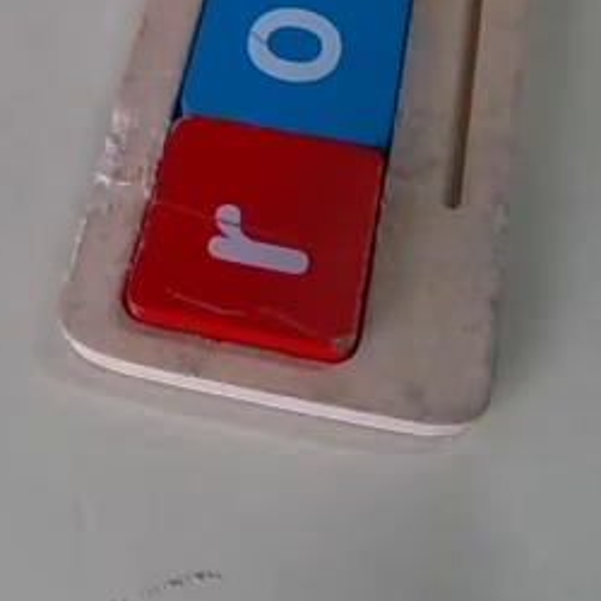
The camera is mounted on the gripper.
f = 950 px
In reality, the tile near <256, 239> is 30 millimeters wide.
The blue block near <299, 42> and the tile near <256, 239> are 32 millimeters apart.
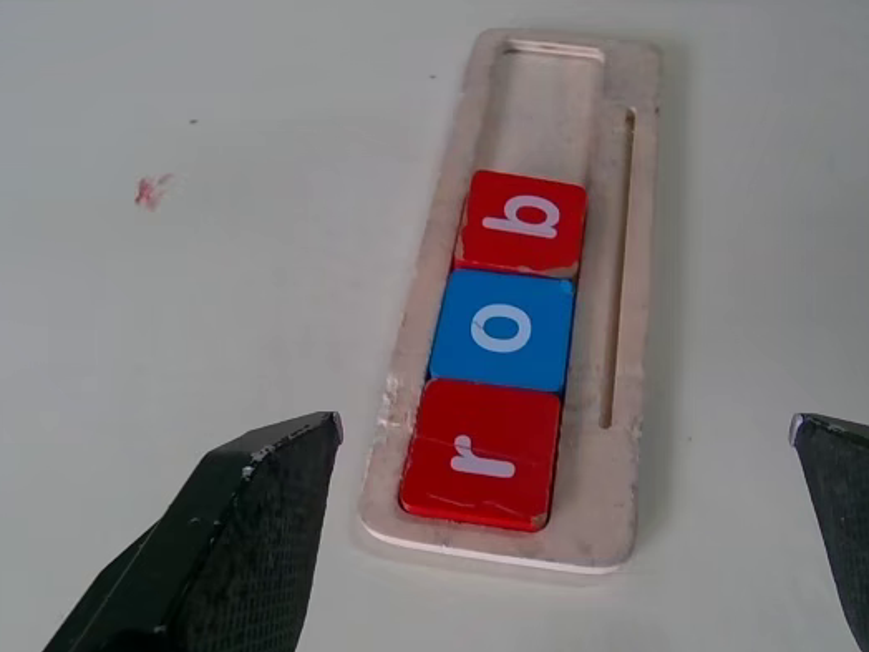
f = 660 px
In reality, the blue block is 30 millimeters wide.
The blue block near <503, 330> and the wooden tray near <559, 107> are 89 millimeters apart.
